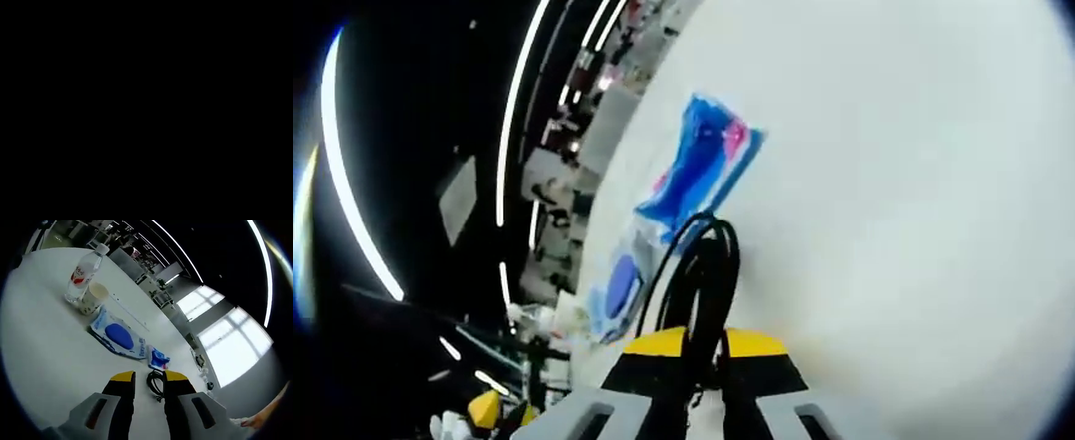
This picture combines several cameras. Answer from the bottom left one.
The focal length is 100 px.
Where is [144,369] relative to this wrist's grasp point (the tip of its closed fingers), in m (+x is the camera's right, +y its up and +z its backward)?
(-0.014, -0.090, -0.189)

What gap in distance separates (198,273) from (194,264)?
1.567ft

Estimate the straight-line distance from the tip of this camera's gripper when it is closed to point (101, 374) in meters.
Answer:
0.131

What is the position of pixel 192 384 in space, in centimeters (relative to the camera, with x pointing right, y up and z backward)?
(34.1, -43.6, -61.8)

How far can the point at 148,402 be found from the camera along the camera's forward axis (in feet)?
0.751

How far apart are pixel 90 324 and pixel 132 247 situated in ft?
8.479

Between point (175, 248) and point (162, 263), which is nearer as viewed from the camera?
point (175, 248)

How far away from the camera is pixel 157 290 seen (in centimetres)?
315.7

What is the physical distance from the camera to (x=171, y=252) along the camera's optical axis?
433.6 cm

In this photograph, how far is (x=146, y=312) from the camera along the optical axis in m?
0.658

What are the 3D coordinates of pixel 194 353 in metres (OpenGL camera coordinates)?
(0.746, -0.408, -1.447)

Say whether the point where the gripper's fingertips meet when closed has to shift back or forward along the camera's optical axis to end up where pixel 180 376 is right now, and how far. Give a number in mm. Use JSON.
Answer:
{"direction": "back", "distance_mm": 38}

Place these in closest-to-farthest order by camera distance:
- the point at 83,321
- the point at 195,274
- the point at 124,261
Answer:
the point at 83,321 → the point at 124,261 → the point at 195,274

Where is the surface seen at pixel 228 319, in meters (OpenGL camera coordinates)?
(2.346, 0.273, -2.140)

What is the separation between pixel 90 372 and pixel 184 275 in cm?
665.5

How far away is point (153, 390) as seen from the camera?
269 mm

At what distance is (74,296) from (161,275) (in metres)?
5.953

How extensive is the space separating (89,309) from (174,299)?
513.3 centimetres

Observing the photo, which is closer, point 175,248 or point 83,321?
point 83,321

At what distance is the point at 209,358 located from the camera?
202.2cm

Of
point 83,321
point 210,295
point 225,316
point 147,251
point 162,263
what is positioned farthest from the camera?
point 162,263

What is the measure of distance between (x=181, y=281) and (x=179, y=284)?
0.304m

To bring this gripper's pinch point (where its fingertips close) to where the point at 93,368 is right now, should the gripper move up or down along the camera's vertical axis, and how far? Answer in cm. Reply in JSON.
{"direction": "down", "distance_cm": 3.7}

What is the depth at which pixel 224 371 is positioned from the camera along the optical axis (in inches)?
60.79

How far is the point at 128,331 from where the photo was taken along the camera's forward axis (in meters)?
0.342

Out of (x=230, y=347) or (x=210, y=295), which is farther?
(x=210, y=295)

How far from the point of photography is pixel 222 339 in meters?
2.027
